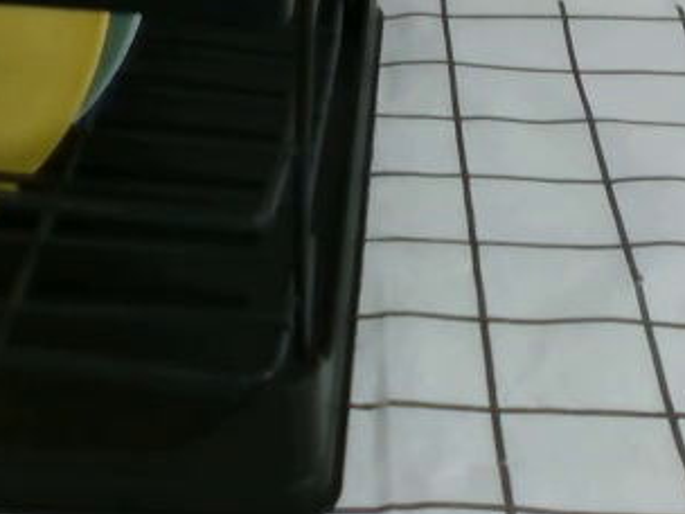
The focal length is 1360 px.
Q: How far does the camera sit from the surface at (174, 118)? Answer in mm.
A: 501mm
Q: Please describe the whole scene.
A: A black wire rack on a dark tray fills the left side of the view, with something yellow and something pale green at its upper left. To the right is a white surface with a grid of dark lines, which could be a checked cloth or tiles.
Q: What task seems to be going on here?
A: It may be loading or unloading a dish rack, though no action is clearly visible.
Q: If I'm looking through this camera, how far away is the surface at (377, 447)? Answer in mm.
A: 384mm
Q: Judge whether the surface at (89, 253) lies more than 700mm away from the camera. (yes/no)
A: no
Q: Give the depth of the rack at (116, 424) relative to the camera. Answer in mm.
A: 351mm
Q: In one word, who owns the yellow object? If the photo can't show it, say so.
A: Unknown
